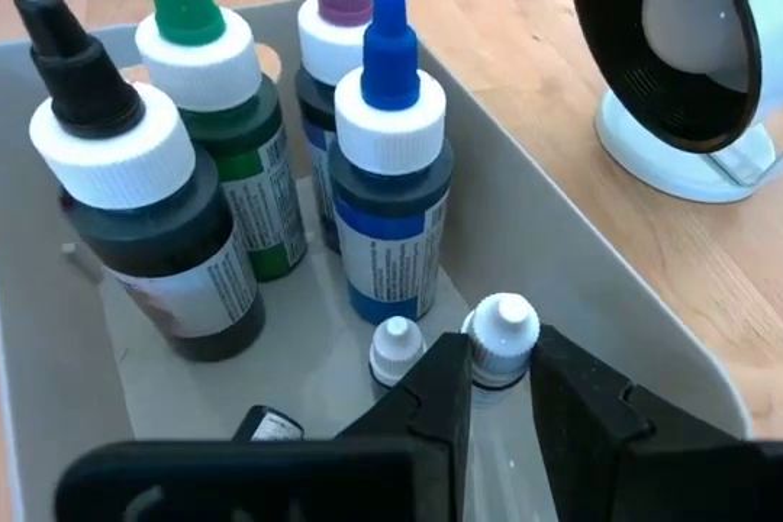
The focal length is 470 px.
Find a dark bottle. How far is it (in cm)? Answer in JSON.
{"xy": [142, 202], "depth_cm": 10.6}
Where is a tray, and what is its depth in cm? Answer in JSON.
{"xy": [97, 386], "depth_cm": 14.5}
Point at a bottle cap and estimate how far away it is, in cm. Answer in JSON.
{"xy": [398, 345], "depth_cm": 13.4}
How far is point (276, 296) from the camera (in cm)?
18.6
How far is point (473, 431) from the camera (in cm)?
16.7
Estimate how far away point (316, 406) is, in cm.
16.3
